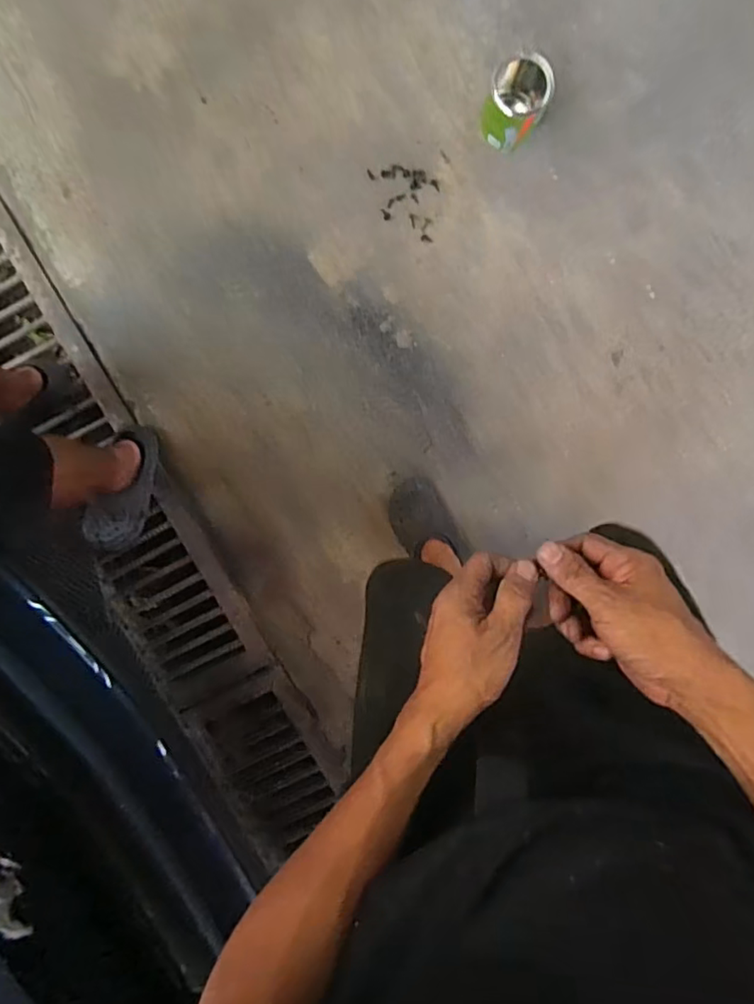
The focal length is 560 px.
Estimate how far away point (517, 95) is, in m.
1.015
